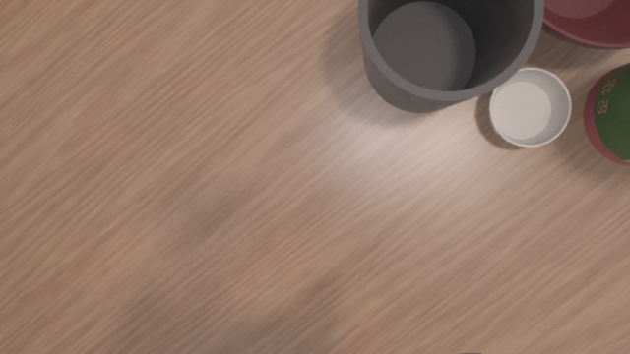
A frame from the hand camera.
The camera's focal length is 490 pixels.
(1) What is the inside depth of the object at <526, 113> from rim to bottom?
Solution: 16 millimeters.
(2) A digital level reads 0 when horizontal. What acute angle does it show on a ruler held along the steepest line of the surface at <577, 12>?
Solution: 1 degree.
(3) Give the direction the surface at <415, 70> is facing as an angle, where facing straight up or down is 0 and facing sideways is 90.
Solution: 0 degrees.
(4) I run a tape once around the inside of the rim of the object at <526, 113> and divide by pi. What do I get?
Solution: 48 millimeters.
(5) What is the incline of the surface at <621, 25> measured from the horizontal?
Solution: 50 degrees.
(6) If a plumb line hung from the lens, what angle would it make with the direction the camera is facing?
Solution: 5 degrees.
